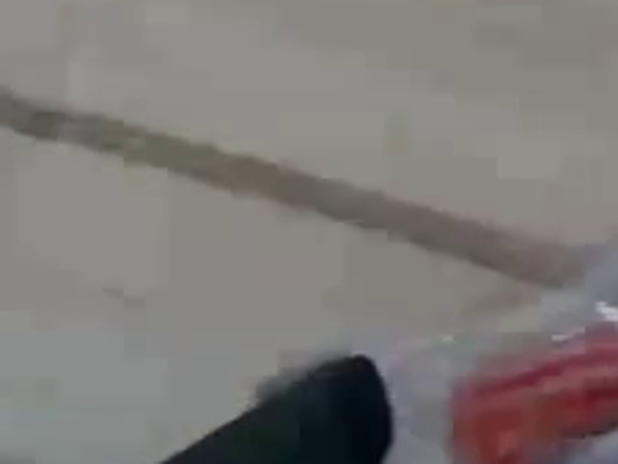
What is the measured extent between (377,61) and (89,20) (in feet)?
0.12

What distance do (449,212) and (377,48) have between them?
2.6 cm

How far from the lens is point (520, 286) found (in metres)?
0.11

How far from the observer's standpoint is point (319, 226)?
116mm

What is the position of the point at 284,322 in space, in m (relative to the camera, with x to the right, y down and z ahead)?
(-0.003, 0.011, 0.112)

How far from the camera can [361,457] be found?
0.09 meters

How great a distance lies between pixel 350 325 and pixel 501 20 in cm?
5.1

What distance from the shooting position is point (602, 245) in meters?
0.12

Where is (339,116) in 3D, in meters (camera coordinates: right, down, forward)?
(0.004, -0.015, 0.121)

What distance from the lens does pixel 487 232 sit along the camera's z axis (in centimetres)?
11.6

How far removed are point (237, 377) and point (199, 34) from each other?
4.7 cm

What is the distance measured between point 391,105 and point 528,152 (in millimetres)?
20

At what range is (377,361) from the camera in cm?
11.0

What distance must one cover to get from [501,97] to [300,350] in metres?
0.04

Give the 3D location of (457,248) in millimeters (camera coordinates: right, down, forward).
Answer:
(20, 2, 115)

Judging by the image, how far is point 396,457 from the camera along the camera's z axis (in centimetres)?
10.7

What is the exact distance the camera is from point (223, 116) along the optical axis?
121 millimetres

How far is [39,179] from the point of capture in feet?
0.38
